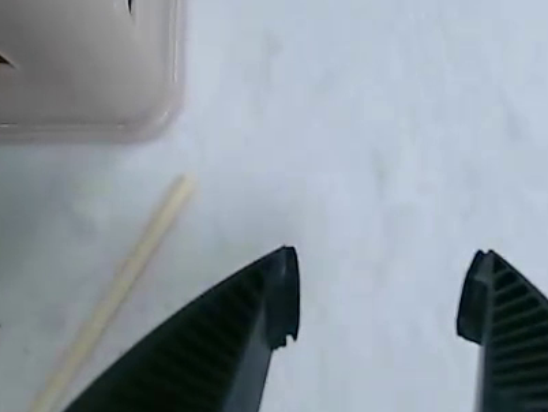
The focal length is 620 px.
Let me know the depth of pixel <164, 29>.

roughly 0.203 meters

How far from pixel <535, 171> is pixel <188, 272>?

roughly 0.117 meters

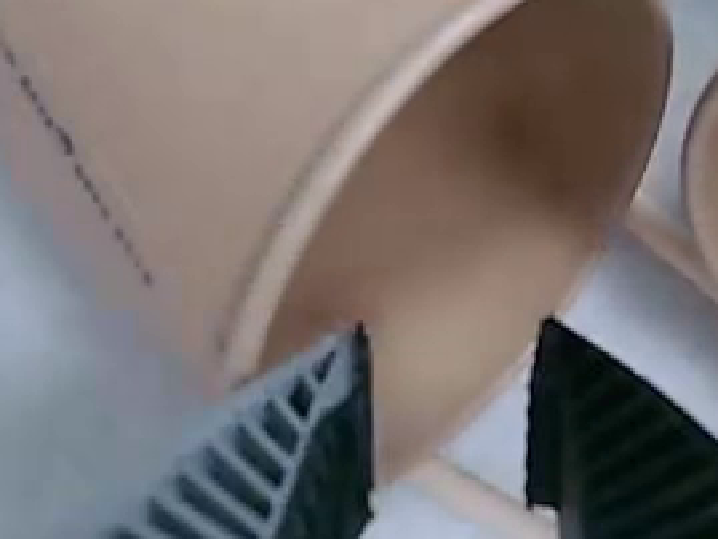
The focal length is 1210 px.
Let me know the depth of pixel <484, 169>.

roughly 0.157 meters

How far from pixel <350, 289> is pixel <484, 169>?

roughly 0.024 meters

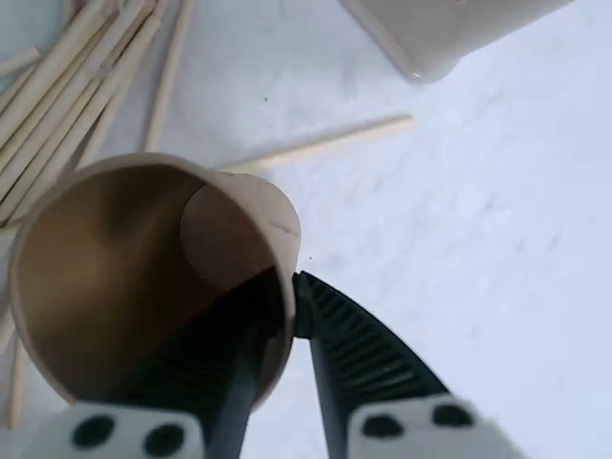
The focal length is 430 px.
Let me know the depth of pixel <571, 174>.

roughly 0.248 meters

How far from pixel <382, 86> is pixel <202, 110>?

roughly 0.090 meters

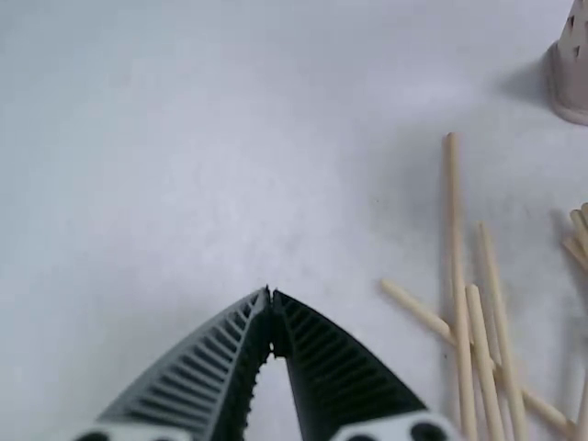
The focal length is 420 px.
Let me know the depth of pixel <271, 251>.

roughly 0.210 meters

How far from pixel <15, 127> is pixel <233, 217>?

roughly 0.185 meters

